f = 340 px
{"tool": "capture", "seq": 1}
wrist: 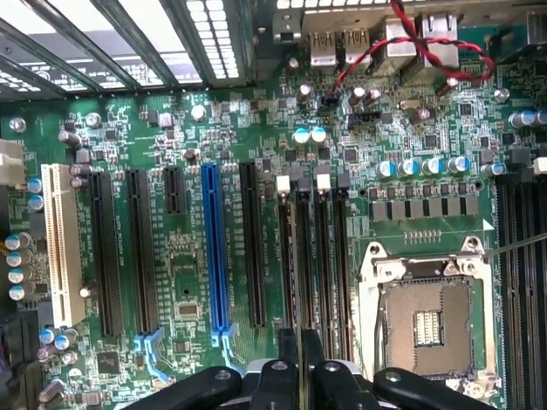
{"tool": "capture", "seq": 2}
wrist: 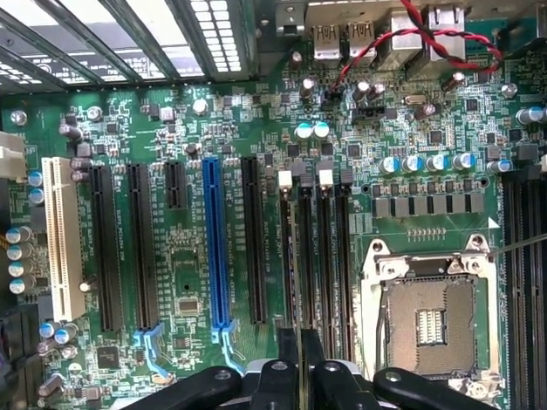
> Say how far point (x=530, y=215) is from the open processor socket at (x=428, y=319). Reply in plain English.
I get 81mm.
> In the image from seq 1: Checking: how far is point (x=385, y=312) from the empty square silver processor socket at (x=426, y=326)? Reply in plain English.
25mm or so.
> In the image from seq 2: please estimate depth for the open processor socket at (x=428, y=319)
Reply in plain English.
191mm.
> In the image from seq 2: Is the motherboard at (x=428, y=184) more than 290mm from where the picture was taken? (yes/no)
no
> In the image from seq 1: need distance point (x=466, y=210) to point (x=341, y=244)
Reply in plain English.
Estimated: 71mm.
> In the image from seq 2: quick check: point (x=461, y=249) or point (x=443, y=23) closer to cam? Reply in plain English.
Point (x=443, y=23) sits closer.
